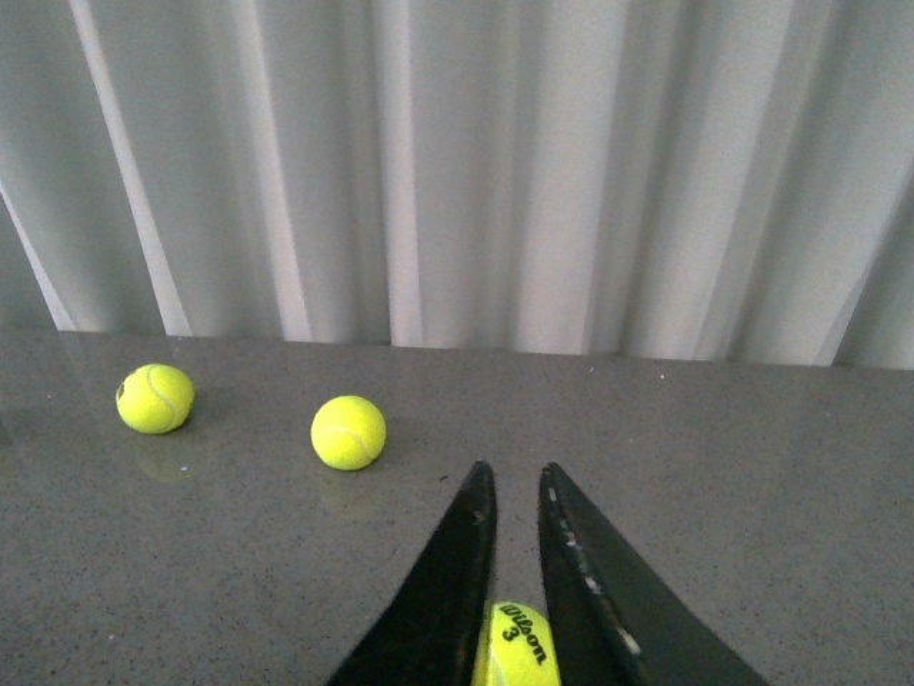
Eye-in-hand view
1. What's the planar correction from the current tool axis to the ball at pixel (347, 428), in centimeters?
left: 10.6 cm, then down: 24.2 cm
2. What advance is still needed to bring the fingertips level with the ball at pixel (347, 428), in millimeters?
325 mm
